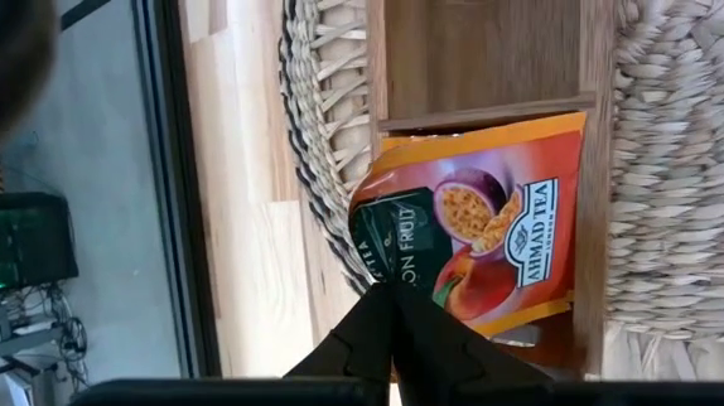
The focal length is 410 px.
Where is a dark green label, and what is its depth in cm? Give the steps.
Location: (401, 240)
Opposite edges: (364, 260), (442, 229)
Size in the image = √((442 − 364)² + (260 − 229)²) = 84 px
True size ≈ 2.2 cm
Depth = focal length × true size / size in the image = 410 × 2.2 / 84 = 10.7 cm
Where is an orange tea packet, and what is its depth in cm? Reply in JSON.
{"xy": [463, 201], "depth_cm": 10.5}
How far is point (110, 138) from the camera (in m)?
1.899
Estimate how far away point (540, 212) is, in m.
0.114
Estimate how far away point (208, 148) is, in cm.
29.1
